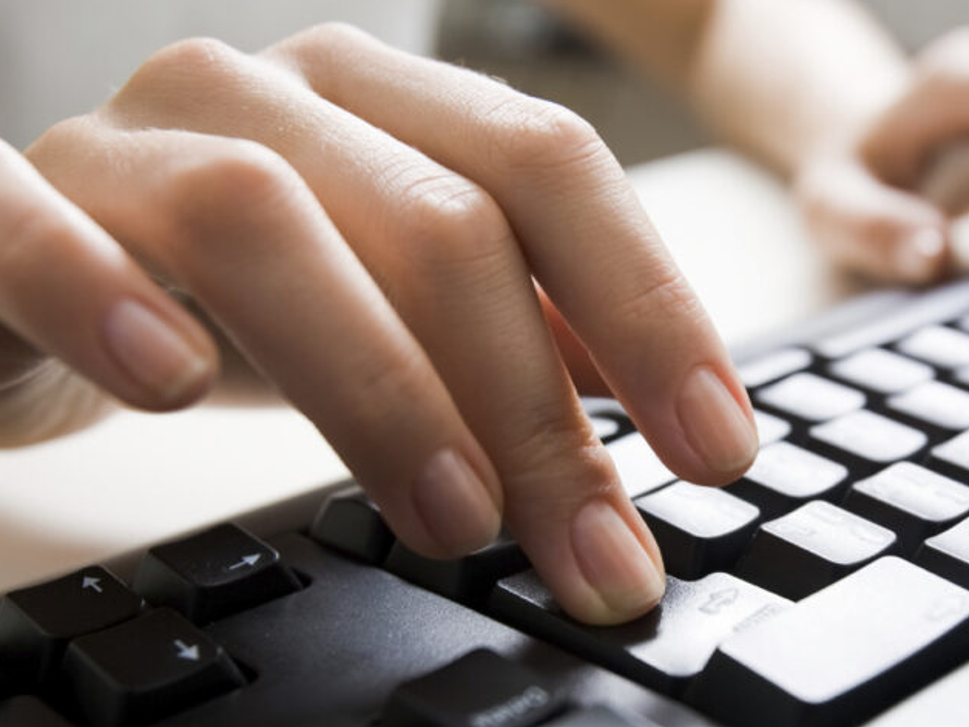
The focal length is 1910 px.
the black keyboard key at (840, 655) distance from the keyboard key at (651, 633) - 1.8cm
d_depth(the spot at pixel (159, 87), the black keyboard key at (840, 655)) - 3.8cm
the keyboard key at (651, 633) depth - 17.4cm
